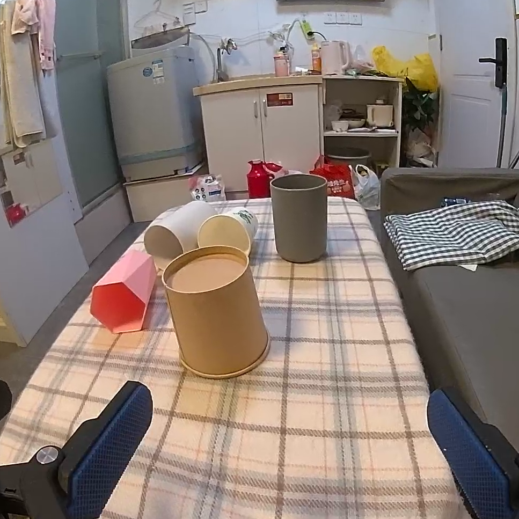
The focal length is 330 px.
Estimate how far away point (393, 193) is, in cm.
103.9
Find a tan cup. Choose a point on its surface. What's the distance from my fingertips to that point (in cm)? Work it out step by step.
Where the fingertips would meet: pixel (295, 381), depth ≈ 12.9 cm
Tan cup: pixel (212, 299), depth ≈ 24.0 cm
Forward = object depth - fingertip depth = 24.0 - 12.9 = 11.1 cm
Right of the fingertips ≈ -6.0 cm
Down from the fingertips ≈ -3.0 cm
Straight-line distance = √(forward² + right² + down²) = √(11.1² + (-6.0)² + (-3.0)²) = 13.0 cm
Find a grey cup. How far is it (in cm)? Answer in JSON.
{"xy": [298, 197], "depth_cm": 37.5}
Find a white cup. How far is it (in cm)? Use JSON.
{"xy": [233, 228], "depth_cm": 41.1}
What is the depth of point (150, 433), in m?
0.23
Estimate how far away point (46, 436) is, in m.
0.21
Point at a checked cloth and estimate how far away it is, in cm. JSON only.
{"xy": [305, 470], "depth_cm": 20.3}
